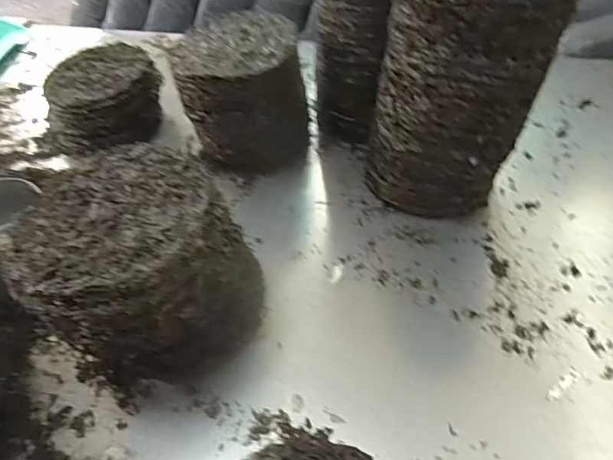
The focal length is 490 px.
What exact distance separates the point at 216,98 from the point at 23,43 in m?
0.835

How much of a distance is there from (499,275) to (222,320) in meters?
0.371

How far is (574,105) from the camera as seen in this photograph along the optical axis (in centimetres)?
89.1

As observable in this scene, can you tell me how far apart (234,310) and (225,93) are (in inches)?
12.70

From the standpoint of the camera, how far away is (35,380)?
0.607 m

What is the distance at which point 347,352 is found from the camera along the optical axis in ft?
1.975

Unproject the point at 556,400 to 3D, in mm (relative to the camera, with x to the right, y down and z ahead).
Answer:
(272, 185, 539)

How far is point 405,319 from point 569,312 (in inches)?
7.94

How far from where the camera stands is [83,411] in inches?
22.52

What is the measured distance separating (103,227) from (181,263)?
0.289ft

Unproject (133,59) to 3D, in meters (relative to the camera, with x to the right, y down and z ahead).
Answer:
(-0.326, -0.321, 0.906)

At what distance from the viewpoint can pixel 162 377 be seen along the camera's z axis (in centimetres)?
59.1

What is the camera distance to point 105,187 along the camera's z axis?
52.6 centimetres

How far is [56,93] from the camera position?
85.6 cm

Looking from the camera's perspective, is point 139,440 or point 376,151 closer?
point 139,440

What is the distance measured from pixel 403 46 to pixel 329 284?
32.1 centimetres

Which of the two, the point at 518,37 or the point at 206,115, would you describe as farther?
the point at 206,115

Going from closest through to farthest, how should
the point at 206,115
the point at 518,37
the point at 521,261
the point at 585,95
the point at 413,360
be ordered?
1. the point at 518,37
2. the point at 413,360
3. the point at 521,261
4. the point at 206,115
5. the point at 585,95

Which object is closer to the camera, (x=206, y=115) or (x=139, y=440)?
(x=139, y=440)

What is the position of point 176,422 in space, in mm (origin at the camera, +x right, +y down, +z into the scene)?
(-147, 216, 555)

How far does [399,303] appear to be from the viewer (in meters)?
0.642

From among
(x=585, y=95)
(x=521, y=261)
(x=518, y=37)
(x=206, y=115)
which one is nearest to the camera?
(x=518, y=37)

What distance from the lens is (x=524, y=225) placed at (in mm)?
713
